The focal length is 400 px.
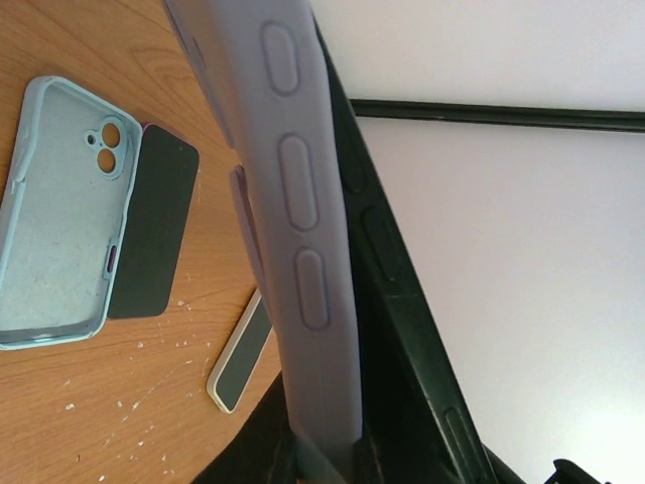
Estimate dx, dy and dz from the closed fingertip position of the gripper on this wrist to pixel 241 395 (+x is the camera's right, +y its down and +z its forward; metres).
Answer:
(-0.099, 0.157, 0.398)

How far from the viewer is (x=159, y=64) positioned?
298 mm

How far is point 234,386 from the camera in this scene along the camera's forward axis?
472 mm

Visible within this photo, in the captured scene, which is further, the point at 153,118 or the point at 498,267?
the point at 498,267

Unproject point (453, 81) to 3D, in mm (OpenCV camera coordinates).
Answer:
(244, -295, 715)

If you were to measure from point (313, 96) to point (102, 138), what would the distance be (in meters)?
0.254

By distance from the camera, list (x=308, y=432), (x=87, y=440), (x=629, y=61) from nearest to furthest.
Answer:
(x=308, y=432)
(x=87, y=440)
(x=629, y=61)

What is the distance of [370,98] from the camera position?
0.851 m

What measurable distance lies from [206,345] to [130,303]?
0.143 metres

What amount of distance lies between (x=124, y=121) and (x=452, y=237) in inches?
27.24

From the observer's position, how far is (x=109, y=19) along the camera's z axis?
9.85 inches

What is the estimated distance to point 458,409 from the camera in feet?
0.212

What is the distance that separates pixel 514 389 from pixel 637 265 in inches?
12.76

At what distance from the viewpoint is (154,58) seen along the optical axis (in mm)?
292

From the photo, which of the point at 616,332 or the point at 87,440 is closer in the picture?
the point at 87,440

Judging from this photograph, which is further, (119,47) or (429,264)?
(429,264)

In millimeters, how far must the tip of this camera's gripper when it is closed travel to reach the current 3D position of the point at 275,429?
34

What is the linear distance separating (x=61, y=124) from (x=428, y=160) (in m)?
0.734

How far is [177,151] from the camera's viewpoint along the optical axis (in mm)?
317

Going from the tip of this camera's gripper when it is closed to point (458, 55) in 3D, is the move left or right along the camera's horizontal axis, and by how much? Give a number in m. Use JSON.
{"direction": "right", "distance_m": 0.221}

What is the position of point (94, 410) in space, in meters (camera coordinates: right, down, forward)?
(-0.164, 0.122, 0.284)

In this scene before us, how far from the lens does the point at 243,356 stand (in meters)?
0.484

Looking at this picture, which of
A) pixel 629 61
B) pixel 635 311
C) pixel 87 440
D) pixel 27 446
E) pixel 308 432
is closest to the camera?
pixel 308 432

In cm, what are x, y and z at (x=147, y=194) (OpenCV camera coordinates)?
(-12.9, -3.7, 29.4)

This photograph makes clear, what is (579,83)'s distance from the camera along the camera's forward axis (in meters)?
0.648

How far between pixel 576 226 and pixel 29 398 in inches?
33.91

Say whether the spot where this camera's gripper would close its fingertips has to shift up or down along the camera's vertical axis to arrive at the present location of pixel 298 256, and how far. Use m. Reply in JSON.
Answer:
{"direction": "up", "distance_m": 0.033}
